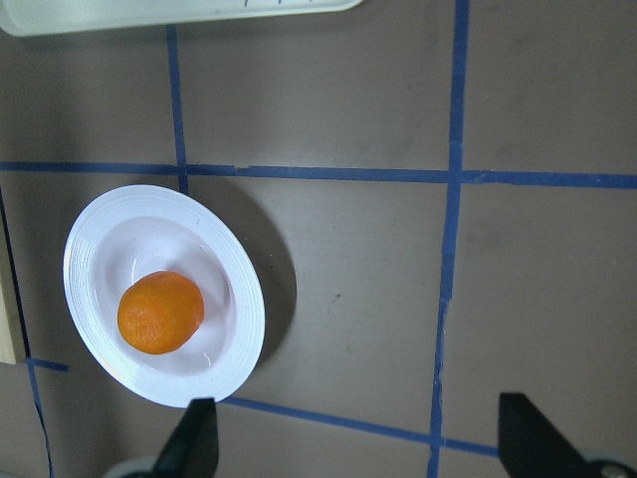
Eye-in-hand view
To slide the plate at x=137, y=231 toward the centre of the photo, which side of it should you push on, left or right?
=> Left.
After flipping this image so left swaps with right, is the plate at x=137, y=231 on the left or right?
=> Right.
